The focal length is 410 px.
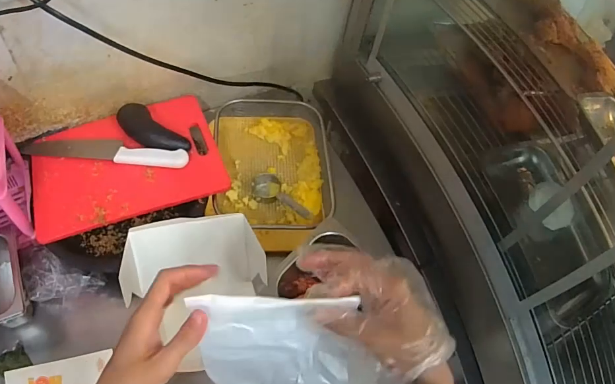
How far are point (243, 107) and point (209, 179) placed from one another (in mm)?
266

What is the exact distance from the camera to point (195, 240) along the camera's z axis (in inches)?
22.51

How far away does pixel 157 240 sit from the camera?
557mm

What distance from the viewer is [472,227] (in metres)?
0.632

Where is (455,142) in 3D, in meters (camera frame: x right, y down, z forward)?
(0.263, -0.093, 0.680)

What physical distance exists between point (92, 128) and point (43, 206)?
0.243m

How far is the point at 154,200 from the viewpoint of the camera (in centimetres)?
63.8

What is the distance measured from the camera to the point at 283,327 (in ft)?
1.034

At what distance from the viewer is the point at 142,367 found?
27.0 centimetres

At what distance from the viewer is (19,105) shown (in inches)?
23.41

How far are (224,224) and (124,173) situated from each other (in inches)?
8.79

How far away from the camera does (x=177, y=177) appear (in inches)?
26.47

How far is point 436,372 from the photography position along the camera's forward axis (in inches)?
11.33

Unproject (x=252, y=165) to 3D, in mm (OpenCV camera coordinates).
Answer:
(-107, -53, 797)

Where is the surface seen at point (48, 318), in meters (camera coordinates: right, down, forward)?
(-0.445, 0.213, 0.575)
